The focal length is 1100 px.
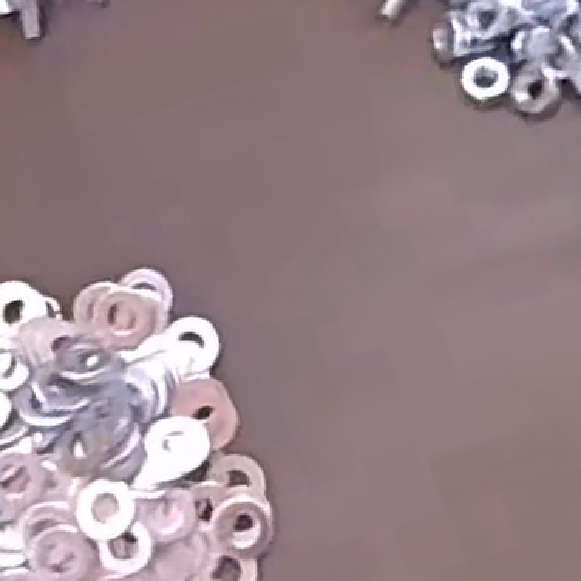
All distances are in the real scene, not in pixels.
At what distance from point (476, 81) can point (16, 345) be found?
0.506ft

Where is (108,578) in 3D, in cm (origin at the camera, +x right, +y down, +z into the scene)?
(-4.9, 7.8, 29.1)

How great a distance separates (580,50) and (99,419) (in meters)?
0.17

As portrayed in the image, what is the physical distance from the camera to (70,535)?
29.2 cm

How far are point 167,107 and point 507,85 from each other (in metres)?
0.10

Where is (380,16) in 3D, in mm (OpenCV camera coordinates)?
(27, -83, 344)

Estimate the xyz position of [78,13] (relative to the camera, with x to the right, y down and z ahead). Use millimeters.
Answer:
(-65, -84, 343)

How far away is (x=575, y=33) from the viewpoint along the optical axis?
32.9cm

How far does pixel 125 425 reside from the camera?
0.30 metres

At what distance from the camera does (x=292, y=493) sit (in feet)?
0.98

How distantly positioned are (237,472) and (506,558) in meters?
0.08

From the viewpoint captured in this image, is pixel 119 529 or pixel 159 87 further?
pixel 159 87

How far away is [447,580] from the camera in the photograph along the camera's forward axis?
0.944 feet

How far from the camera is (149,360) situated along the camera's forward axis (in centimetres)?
30.7

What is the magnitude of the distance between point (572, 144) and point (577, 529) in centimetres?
11.1

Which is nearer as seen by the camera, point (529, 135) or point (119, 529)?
point (119, 529)

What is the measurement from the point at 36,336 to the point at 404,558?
11.9 centimetres

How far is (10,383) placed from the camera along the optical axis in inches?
11.83

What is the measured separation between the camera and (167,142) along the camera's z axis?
0.33m

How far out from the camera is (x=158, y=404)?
0.30 metres
